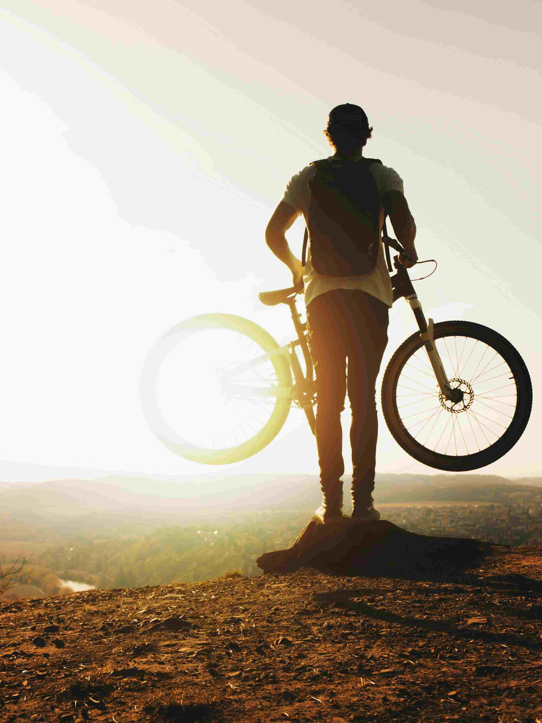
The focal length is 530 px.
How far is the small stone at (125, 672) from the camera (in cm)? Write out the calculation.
Edge pixels: (110, 674), (144, 670)
Physical span ≈ 16.3 cm
Apparent span = √((144 - 110)² + (674 - 670)²) = 34 px
Distance from the camera = focal length × physical span / apparent span = 530 × 16.3 / 34 = 254.1 cm
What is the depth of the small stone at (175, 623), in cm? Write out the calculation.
Edge pixels: (165, 619), (189, 628)
Physical span ≈ 15.8 cm
Apparent span = √((189 - 165)² + (628 - 619)²) = 26 px
Distance from the camera = focal length × physical span / apparent span = 530 × 15.8 / 26 = 322.1 cm
